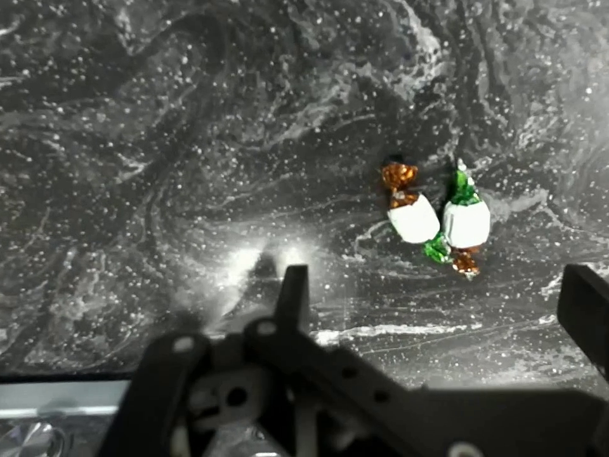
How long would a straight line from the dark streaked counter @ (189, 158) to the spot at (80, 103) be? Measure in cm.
Close to 4.8 centimetres.

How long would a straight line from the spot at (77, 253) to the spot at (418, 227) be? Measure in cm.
Close to 17.2 centimetres.

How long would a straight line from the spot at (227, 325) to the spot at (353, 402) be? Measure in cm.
Close to 19.4 centimetres.

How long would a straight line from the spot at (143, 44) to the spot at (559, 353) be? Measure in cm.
Close to 27.2 centimetres.

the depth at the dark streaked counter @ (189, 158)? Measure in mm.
I'd estimate 216 millimetres.

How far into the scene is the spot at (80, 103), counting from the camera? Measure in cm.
I'd say 20.6 centimetres.

